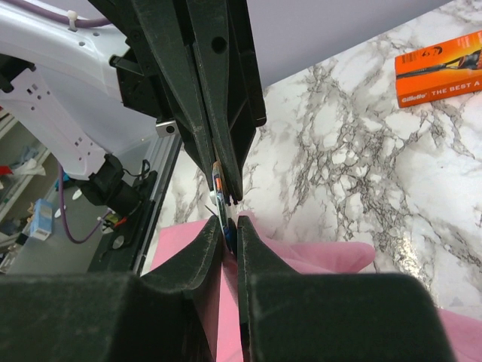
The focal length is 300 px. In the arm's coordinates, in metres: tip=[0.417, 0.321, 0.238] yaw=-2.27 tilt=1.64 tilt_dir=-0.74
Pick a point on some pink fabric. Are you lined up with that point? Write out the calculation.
Pink fabric: at (468, 343)
Where the gripper would land if lowered vertically: (230, 221)
Error right in the image ≈ 0.100 m
Error up in the image ≈ -0.021 m
Image right, in the arm's axes = (cos(yaw), sin(yaw)) = (cos(-2.27), sin(-2.27)) = (-0.644, -0.765)
Image up, in the arm's axes = (-sin(yaw), cos(yaw)) = (0.765, -0.644)
Move = error right × image right + error up × image up = 0.100 × (-0.644, -0.765) + (-0.021) × (0.765, -0.644) = (-0.080, -0.063) m
Goal = tip + move = (0.417, 0.321) + (-0.080, -0.063) = (0.337, 0.258) m
Distance to move = √((-0.080)² + (-0.063)²) = 0.102 m
Lined up (within 0.02 m)? 0.102 ≥ 0.02, so no
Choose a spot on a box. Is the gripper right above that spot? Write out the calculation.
Box: at (440, 71)
Where the gripper would land if lowered vertically: (230, 221)
Error right in the image ≈ 0.223 m
Error up in the image ≈ 0.302 m
Image right, in the arm's axes = (cos(yaw), sin(yaw)) = (cos(-2.27), sin(-2.27)) = (-0.644, -0.765)
Image up, in the arm's axes = (-sin(yaw), cos(yaw)) = (0.765, -0.644)
Move = error right × image right + error up × image up = 0.223 × (-0.644, -0.765) + 0.302 × (0.765, -0.644) = (0.087, -0.365) m
Goal = tip + move = (0.417, 0.321) + (0.087, -0.365) = (0.504, -0.044) m
Distance to move = √(0.087² + (-0.365)²) = 0.375 m
Lined up (within 0.02 m)? 0.375 ≥ 0.02, so no
